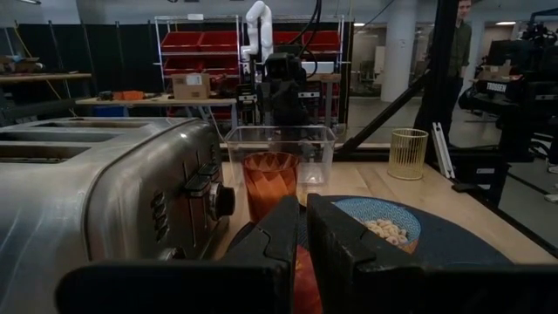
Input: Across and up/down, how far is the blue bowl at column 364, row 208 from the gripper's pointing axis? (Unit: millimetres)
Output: 110 millimetres right, 150 millimetres down
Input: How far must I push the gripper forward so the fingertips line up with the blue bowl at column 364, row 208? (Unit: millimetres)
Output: About 262 millimetres
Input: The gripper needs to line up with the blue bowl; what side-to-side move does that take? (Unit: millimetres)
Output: 110 millimetres right
